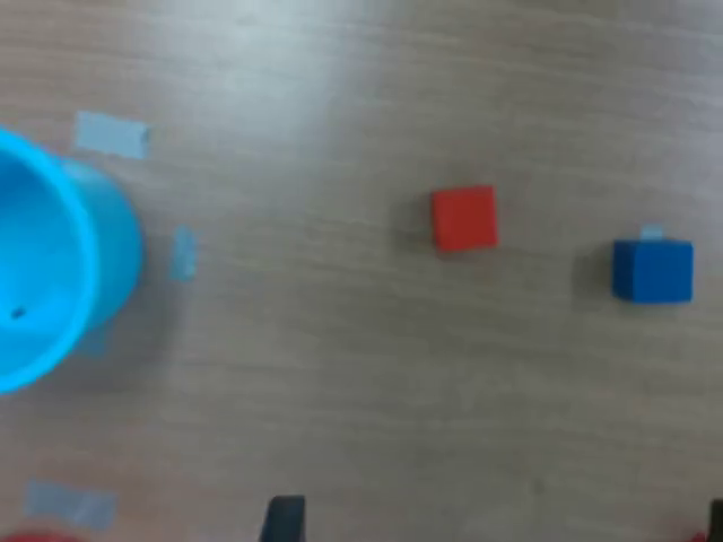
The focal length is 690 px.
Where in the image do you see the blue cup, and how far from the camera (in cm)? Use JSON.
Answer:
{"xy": [45, 271], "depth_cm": 32.1}

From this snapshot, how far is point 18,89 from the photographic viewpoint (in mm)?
318

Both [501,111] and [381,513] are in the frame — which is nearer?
[501,111]

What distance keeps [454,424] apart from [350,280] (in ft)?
0.278

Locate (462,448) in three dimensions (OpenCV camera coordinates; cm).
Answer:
(4.9, 8.4, 33.1)

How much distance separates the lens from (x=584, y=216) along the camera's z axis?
0.319 metres

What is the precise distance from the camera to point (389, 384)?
329 mm

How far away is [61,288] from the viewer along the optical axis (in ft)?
1.051

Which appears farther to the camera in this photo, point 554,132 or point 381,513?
point 381,513

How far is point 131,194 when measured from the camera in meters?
0.322

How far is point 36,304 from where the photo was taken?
32.1 centimetres

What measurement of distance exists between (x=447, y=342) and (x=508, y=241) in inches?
2.18

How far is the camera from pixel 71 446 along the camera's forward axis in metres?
0.335

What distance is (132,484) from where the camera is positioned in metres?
0.336

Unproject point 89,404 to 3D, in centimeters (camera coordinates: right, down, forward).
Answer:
(-12.9, 6.3, 33.3)

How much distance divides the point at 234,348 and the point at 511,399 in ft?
0.438

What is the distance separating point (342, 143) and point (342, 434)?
138 millimetres

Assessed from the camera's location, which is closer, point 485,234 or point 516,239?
point 485,234
